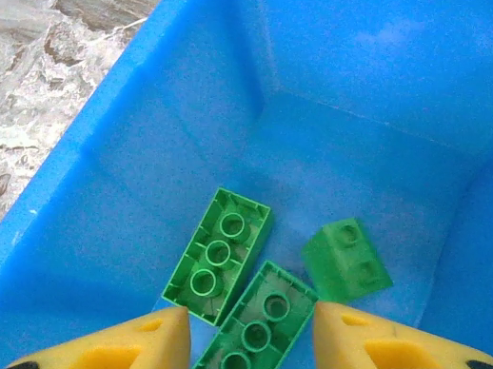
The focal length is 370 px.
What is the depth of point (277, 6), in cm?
17.3
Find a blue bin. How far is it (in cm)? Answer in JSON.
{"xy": [373, 87], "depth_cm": 18.9}
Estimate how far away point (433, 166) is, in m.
0.202
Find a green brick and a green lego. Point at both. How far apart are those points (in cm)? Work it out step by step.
Green brick: pixel (345, 269), depth ≈ 16.7 cm
Green lego: pixel (221, 253), depth ≈ 19.0 cm
Difference in the image plane ≈ 5.8 cm
Depth difference = 19.0 - 16.7 = 2.3 cm
Straight-line distance = √(difference in the image plane² + depth difference²) = √(5.8² + 2.3²) = 6.2 cm
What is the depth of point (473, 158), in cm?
19.6
